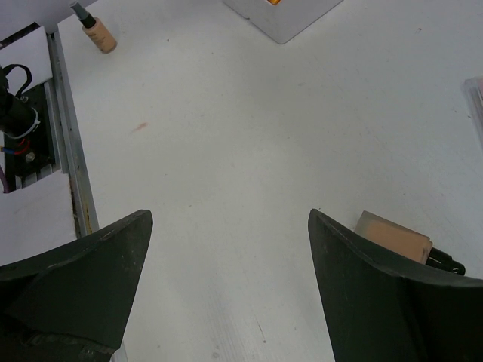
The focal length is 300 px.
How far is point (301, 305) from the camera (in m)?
0.31
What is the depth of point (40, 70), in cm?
60.4
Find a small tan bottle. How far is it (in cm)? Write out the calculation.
Location: (93, 28)
Edges: (85, 32), (100, 20)
Size in pixels = √((100 - 85)² + (32 - 20)²) = 19 px
Real size ≈ 3.4 cm
Depth = focal length · real size / size in pixels = 300 · 3.4 / 19 = 53.7 cm
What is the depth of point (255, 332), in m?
0.31
